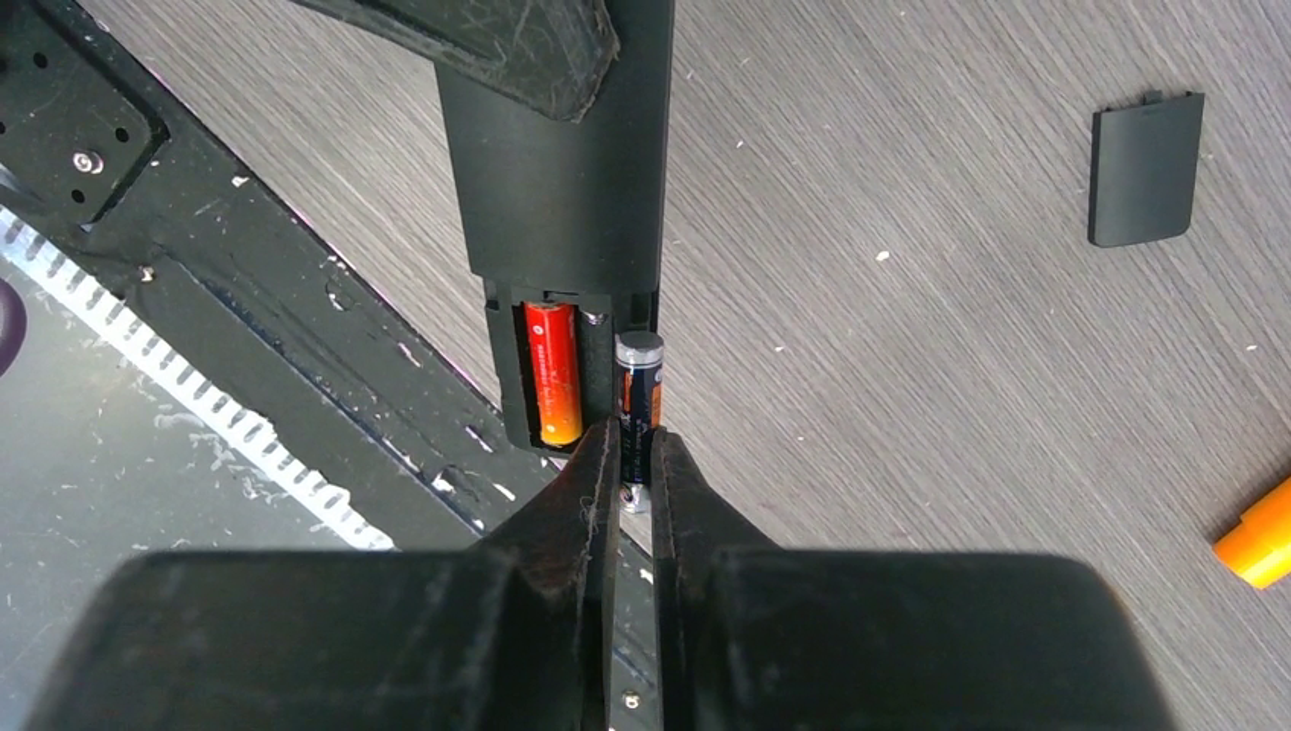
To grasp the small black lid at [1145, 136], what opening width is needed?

approximately 4.1 cm

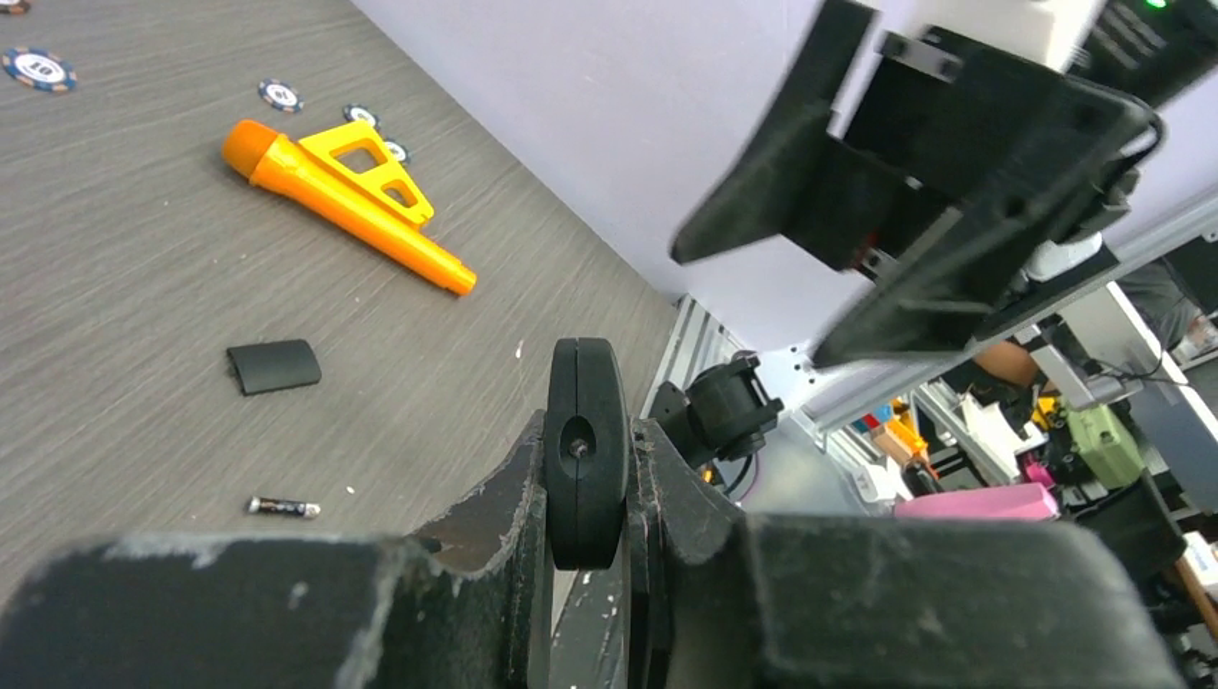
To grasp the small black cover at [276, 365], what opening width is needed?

approximately 3.6 cm

